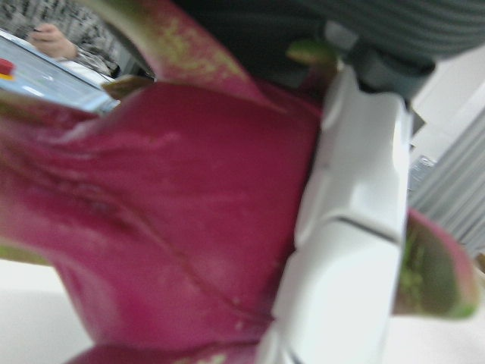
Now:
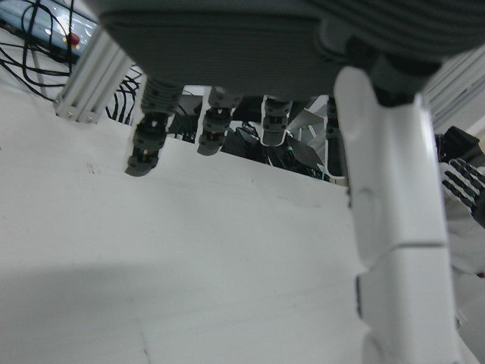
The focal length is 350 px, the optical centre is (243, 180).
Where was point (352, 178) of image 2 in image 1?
moved
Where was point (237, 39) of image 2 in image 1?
moved
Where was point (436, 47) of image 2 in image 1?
on the gripper
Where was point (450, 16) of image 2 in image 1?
on the gripper
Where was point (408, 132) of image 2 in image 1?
moved
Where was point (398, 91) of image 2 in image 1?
on the gripper
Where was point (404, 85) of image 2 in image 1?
on the gripper
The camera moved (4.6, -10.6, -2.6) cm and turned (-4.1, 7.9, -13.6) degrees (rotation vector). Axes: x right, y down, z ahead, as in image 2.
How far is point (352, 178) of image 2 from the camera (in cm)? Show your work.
Same point in image 1: it moved, so can't triangulate
Estimated depth ≈ 9.6 cm
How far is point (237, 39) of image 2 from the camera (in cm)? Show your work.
Same point in image 1: it moved, so can't triangulate
Estimated depth ≈ 9.4 cm
